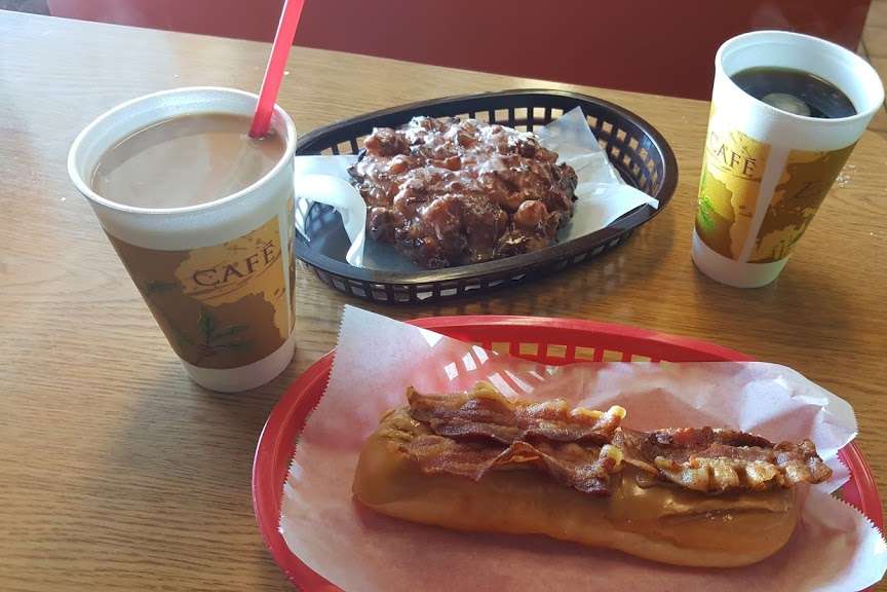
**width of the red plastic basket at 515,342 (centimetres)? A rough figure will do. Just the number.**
13

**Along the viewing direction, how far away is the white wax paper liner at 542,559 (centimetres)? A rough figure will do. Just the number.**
37

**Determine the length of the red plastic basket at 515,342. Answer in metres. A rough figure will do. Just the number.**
0.25

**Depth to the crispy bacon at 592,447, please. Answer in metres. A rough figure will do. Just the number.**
0.37

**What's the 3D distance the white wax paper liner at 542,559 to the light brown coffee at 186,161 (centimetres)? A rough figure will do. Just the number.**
20

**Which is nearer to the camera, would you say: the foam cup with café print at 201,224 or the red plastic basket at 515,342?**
foam cup with café print

